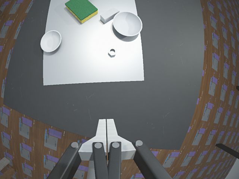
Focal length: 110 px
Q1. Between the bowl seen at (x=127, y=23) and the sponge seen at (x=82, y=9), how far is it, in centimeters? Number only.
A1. 17

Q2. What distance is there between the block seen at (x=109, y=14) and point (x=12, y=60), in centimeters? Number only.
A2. 41

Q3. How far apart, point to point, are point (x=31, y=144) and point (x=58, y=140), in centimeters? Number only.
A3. 39

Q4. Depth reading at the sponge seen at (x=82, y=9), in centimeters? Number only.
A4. 31

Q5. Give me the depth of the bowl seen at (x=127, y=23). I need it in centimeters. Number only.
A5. 35

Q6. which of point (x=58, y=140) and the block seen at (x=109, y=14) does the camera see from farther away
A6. point (x=58, y=140)

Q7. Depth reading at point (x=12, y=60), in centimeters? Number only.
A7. 30

